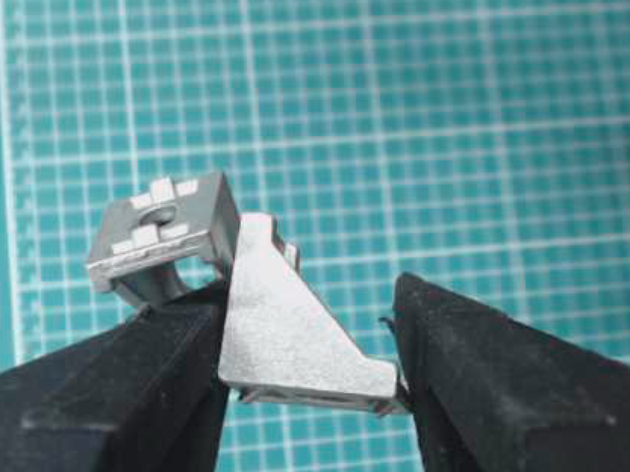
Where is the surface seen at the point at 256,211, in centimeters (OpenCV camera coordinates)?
(-2.3, -1.0, 38.7)

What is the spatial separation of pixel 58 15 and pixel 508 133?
0.187 m

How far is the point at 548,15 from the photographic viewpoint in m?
0.417

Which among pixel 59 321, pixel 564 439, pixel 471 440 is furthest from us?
pixel 59 321

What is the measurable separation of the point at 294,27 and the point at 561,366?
31.8cm

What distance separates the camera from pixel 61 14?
39.4cm

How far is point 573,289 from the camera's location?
39.5 cm

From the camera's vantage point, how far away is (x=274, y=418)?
372 millimetres

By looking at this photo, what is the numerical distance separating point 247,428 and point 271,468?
0.057ft

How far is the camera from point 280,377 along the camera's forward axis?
0.457 ft

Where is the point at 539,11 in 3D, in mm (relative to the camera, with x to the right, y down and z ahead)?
(94, -94, 417)

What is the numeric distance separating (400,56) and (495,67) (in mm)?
40

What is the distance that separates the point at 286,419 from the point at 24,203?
0.430ft

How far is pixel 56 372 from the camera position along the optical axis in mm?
103

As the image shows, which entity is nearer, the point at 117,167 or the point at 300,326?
the point at 300,326

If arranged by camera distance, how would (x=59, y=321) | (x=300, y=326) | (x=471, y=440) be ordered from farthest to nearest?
(x=59, y=321)
(x=300, y=326)
(x=471, y=440)

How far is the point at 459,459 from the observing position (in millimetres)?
125

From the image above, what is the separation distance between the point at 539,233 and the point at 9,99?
0.217m

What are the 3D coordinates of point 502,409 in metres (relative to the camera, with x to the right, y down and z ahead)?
(0.018, 0.017, 0.096)

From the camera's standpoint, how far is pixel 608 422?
0.087m

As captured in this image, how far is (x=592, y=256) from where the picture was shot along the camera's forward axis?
1.309ft

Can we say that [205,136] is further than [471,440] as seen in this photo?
Yes

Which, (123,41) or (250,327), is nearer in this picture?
(250,327)
